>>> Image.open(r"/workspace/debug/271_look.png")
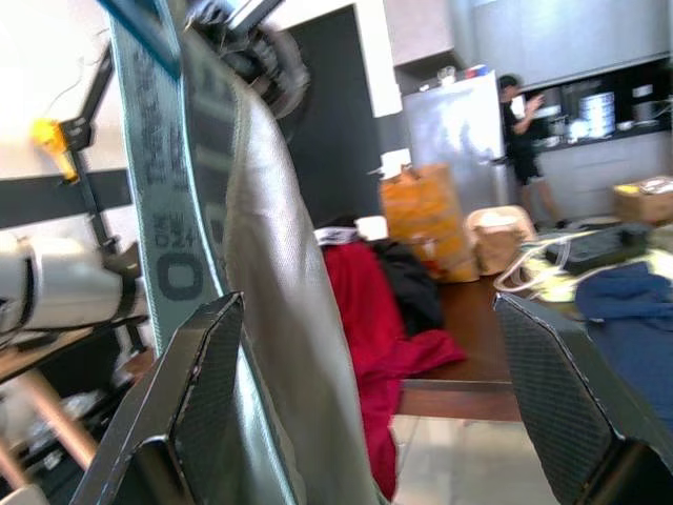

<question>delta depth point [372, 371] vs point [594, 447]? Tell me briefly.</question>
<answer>Close to 55.2 centimetres.</answer>
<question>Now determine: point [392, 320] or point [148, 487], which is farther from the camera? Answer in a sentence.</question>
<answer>That's point [392, 320].</answer>
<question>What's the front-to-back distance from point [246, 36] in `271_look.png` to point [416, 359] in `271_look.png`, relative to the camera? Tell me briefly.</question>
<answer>Roughly 39.6 centimetres farther from the camera.</answer>
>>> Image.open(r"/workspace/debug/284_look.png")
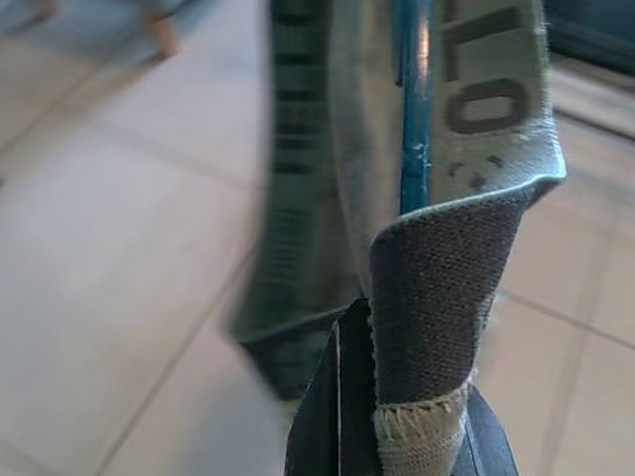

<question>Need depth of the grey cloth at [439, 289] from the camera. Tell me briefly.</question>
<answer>Looks like 6.0 centimetres.</answer>
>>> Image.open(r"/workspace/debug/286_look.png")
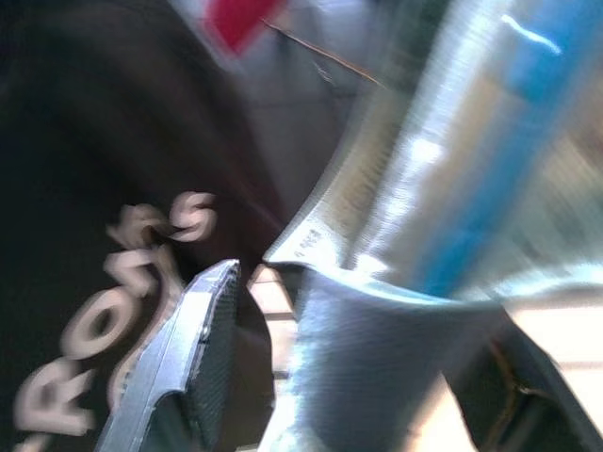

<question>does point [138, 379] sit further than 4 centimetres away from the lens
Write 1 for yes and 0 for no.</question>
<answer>1</answer>
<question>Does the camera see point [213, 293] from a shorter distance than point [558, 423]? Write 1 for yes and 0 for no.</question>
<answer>0</answer>
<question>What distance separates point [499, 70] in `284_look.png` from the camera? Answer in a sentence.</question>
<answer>Its depth is about 8.1 centimetres.</answer>
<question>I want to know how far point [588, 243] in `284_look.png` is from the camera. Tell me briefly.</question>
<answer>Looks like 82.9 centimetres.</answer>
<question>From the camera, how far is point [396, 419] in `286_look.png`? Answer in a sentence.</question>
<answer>That's 6.3 centimetres.</answer>
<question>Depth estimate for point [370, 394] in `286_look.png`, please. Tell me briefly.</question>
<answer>6.3 centimetres, roughly.</answer>
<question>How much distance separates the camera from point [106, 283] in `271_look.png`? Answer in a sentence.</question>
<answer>I'd say 31.7 centimetres.</answer>
